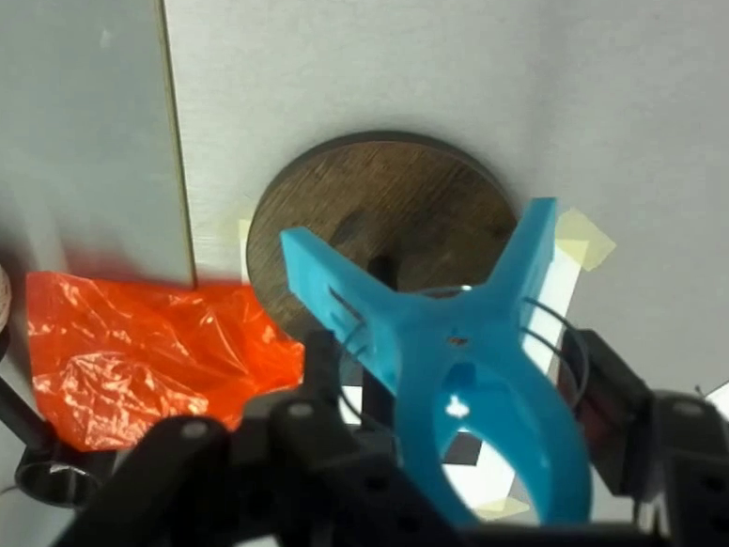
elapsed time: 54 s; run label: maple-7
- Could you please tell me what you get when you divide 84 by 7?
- Dividing 84 by 7 gives 12.
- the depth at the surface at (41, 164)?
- 16.2 in or so.
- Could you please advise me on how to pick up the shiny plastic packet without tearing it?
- Pinch it gently by a loose edge and lift it slowly.
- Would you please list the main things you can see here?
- Blue gripper, round wooden disc, orange-red plastic bag, grey panel, tape, black parts
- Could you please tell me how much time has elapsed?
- 54 s
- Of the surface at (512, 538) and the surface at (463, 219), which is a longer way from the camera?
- That would be the surface at (463, 219).
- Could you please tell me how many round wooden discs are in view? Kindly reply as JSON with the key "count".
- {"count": 1}
